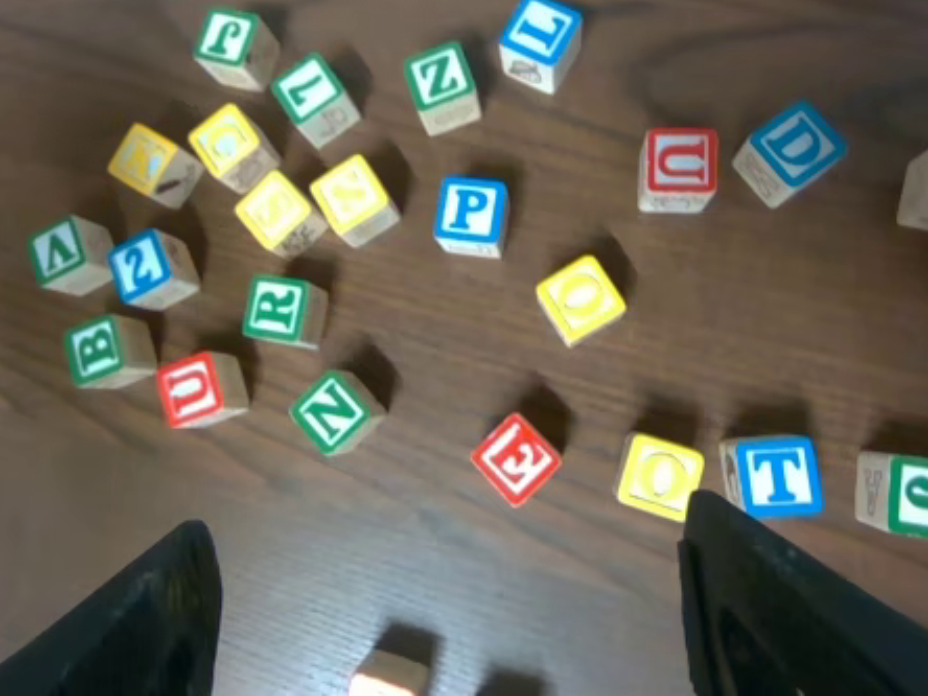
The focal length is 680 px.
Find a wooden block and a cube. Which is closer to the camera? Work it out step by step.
Wooden block: pixel (72, 245), depth ≈ 35.1 cm
Cube: pixel (471, 205), depth ≈ 31.4 cm
Comparison: 31.4 < 35.1
Closer to the camera: cube
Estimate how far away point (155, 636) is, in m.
0.076
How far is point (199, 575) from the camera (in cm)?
8.9
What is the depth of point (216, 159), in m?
0.342
